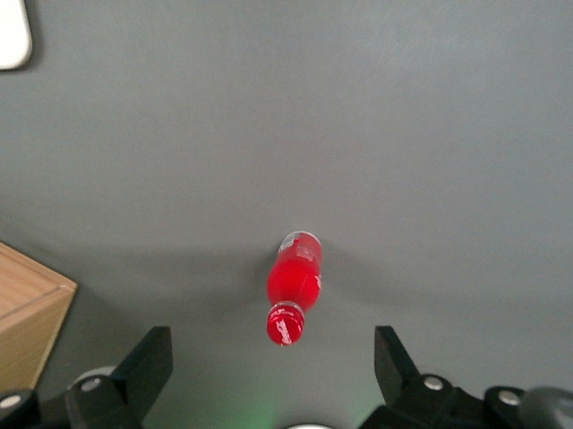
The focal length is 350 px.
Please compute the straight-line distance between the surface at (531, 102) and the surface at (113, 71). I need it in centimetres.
Looks like 47.4 cm.
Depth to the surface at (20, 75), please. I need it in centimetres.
Around 40.6 cm.
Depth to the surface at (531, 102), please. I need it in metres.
That's 0.376 m.
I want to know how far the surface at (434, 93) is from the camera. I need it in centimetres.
Roughly 38.1 cm.
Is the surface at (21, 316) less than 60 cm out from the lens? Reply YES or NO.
YES
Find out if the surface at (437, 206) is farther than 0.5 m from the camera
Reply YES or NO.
NO
